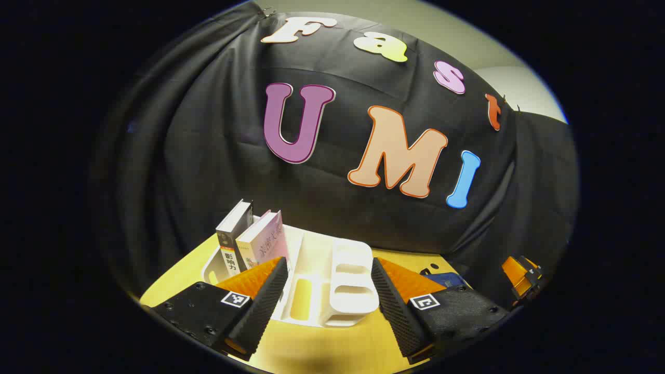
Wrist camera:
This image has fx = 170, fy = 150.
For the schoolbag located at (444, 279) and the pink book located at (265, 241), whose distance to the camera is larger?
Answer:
schoolbag
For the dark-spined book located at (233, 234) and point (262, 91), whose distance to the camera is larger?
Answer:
point (262, 91)
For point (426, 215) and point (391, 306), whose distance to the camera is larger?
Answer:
point (426, 215)
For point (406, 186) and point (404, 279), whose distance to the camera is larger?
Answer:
point (406, 186)
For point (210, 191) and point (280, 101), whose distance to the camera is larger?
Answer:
point (210, 191)
